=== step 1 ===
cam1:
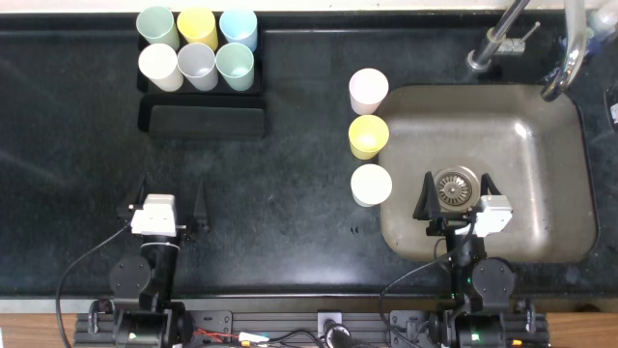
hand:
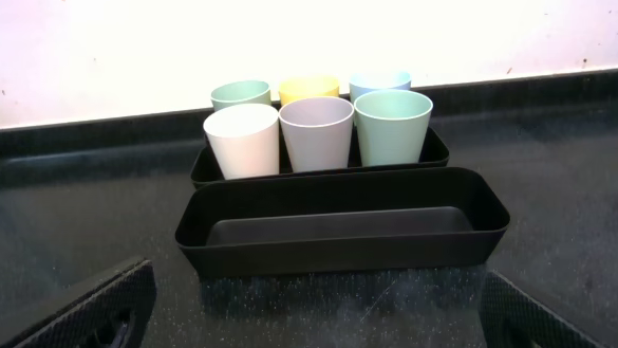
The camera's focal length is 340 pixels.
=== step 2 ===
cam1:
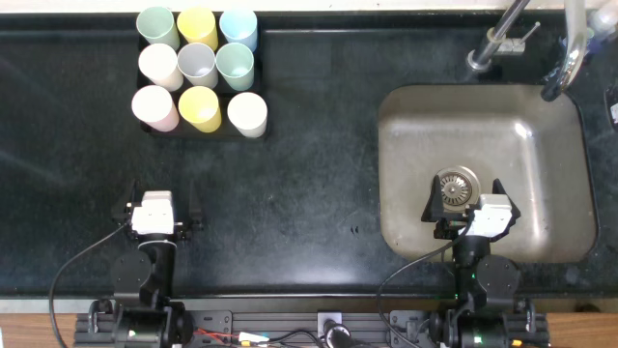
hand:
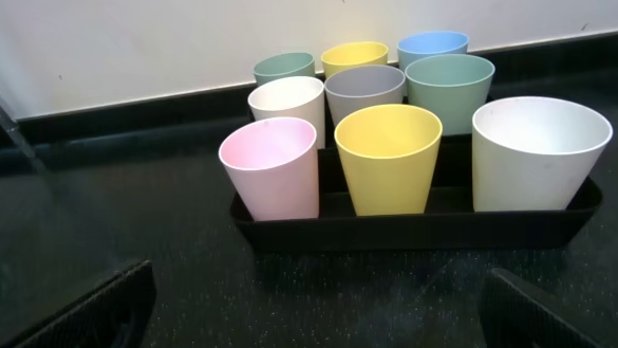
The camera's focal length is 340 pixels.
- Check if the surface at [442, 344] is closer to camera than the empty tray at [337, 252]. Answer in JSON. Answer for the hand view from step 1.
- {"result": true}
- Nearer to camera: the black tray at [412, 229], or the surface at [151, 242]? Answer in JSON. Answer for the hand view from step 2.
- {"result": "black tray at [412, 229]"}
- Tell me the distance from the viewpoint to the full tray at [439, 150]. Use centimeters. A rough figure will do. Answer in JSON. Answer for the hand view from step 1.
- {"result_cm": 36}
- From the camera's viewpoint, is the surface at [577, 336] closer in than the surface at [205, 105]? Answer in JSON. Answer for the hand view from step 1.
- {"result": true}
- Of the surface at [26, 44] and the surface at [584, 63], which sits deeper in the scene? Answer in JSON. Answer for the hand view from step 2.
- {"result": "surface at [26, 44]"}
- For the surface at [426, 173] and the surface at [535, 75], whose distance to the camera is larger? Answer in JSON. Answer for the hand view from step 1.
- {"result": "surface at [535, 75]"}
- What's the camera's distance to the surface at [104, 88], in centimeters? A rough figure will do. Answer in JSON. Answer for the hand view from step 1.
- {"result_cm": 49}
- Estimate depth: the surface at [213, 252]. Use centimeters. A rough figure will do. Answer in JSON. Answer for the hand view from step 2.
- {"result_cm": 31}
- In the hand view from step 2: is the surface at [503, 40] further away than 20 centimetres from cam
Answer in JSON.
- {"result": true}
